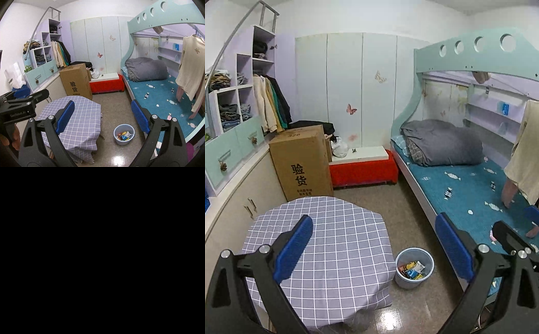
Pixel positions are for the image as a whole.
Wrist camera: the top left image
the depth at the pale blue bin at (116, 129)?
=> 0.81 m
Figure out whether the floor at (112, 106) or the trash at (123, 135) is nearer the camera.
=> the trash
How far does the spot at (91, 59) sit from the spot at (147, 21)?
=> 1.52 m
In terms of distance from the camera, does the spot at (126, 54) exceed the spot at (126, 102)? Answer yes or no.
=> yes
closer to camera: the spot at (137, 42) or the spot at (79, 126)?
=> the spot at (79, 126)
